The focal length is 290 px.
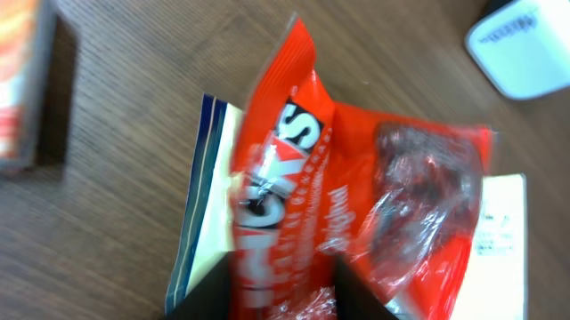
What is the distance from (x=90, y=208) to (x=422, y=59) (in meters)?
0.242

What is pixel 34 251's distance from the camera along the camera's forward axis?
11.5 cm

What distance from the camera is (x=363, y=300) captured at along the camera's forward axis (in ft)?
0.204

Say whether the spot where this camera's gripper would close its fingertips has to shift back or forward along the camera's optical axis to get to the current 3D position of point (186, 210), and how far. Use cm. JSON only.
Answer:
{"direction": "forward", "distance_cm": 4.6}

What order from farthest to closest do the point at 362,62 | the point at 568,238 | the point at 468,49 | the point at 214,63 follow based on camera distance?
the point at 568,238
the point at 468,49
the point at 362,62
the point at 214,63

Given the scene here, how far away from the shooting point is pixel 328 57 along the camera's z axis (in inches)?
7.41

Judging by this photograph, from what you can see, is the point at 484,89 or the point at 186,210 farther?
the point at 484,89

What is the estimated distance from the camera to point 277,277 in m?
0.090

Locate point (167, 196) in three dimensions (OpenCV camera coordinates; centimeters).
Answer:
(-5.5, 1.8, 13.9)

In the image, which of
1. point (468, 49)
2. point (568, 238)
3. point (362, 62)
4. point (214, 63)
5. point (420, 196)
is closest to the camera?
point (420, 196)

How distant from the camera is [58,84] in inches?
4.92

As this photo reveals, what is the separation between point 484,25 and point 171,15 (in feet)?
0.790

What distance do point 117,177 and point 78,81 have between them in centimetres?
4.6

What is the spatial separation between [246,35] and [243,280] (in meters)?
0.134

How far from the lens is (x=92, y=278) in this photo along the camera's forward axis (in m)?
0.122

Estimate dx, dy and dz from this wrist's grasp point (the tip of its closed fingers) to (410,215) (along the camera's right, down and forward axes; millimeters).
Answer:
(47, -14, 11)

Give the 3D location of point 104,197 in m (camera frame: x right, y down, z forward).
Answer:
(-0.079, 0.017, 0.128)

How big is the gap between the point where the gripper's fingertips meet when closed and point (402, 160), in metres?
0.059

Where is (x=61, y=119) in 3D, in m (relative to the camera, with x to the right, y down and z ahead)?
(-0.096, -0.017, 0.124)

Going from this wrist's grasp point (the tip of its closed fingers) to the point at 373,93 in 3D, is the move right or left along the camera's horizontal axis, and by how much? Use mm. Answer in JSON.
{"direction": "right", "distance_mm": 64}

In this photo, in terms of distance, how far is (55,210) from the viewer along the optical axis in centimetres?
12.0

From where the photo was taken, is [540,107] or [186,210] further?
[540,107]

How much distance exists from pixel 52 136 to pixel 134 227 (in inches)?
2.05

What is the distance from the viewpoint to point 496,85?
26.2cm

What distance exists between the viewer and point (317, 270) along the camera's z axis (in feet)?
0.295

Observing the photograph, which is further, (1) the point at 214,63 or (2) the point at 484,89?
(2) the point at 484,89
